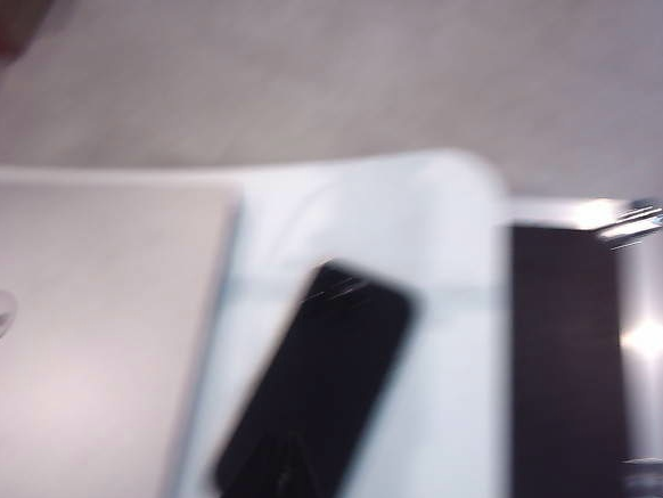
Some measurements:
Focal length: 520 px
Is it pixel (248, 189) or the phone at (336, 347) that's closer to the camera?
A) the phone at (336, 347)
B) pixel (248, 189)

A

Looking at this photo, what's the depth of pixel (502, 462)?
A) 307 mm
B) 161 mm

A

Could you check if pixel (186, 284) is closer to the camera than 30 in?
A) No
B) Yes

B

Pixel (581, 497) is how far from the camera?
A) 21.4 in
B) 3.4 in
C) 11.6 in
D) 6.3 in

C

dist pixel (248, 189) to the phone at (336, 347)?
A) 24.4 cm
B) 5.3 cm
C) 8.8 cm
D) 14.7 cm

D

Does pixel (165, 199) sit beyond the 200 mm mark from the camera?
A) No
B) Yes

B

